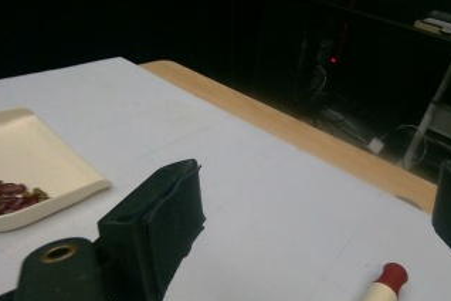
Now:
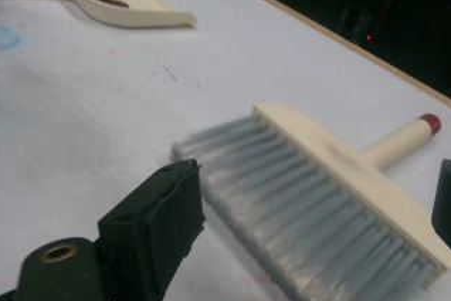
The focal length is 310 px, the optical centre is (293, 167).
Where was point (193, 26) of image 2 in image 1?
[111, 187]
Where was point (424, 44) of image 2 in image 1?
[389, 61]
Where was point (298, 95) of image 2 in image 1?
[238, 270]
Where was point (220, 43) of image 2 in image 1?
hidden
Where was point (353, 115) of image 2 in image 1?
[307, 280]
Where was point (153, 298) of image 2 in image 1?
on the gripper
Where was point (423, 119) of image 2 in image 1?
[387, 281]
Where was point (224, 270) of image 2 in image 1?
out of view
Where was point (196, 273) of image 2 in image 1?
out of view
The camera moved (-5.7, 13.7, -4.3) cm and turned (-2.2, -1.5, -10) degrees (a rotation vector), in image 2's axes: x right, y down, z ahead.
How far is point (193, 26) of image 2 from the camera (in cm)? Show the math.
Same point in image 1: (111, 187)
Lens distortion: small
Without the rotation = (111, 187) rotated by (2.2, 1.5, 10) degrees = (122, 144)
Shift in y = 144 - 26 = 118 px
Pixels from centre = 144 - 167 = -23 px
Depth = (focal length × move down - pixels from centre × move ahead) / shift = (310 × 13.7 - (-23) × (-4.3)) / 118 = (4247 - 98.9) / 118 = 4148.1 / 118 = 35.2 cm
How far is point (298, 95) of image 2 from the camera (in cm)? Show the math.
Same point in image 1: (238, 270)
Lens distortion: small
Without the rotation = (238, 270) rotated by (2.2, 1.5, 10) degrees = (231, 246)
Shift in y = 246 - 95 = 151 px
Pixels from centre = 246 - 167 = 79 px
Depth = (focal length × move down - pixels from centre × move ahead) / shift = (310 × 13.7 - 79 × (-4.3)) / 151 = (4247 - (-339.7)) / 151 = 4586.7 / 151 = 30.4 cm
